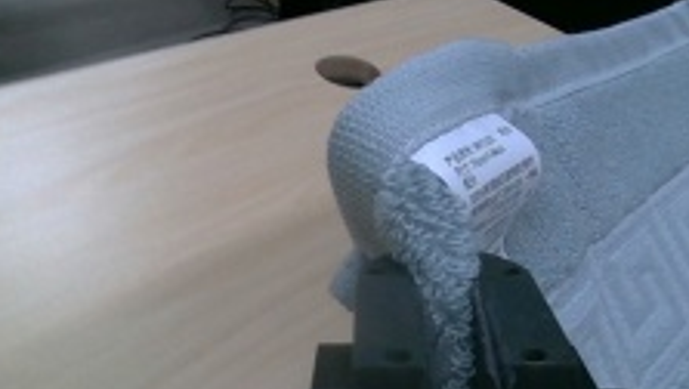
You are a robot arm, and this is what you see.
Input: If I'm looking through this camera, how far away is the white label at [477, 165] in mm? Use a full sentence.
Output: The white label at [477, 165] lies at roughly 120 millimetres from the camera.
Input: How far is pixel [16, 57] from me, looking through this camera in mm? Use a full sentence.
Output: The estimated depth of pixel [16, 57] from the camera is 1709 millimetres.
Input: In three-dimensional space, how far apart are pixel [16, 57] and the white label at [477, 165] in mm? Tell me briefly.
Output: Pixel [16, 57] and the white label at [477, 165] are 1817 millimetres apart.
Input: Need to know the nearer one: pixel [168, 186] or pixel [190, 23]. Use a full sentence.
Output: In this photo, of pixel [168, 186] and pixel [190, 23], the one closer to the camera is pixel [168, 186].
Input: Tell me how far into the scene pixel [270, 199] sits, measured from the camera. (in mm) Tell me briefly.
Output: Pixel [270, 199] lies at roughly 369 millimetres from the camera.
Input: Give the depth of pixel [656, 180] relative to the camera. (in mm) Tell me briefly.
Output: The camera sees pixel [656, 180] at a depth of 211 millimetres.
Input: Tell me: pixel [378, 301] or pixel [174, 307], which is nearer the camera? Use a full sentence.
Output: Of pixel [378, 301] and pixel [174, 307], the lower depth value goes to pixel [378, 301].
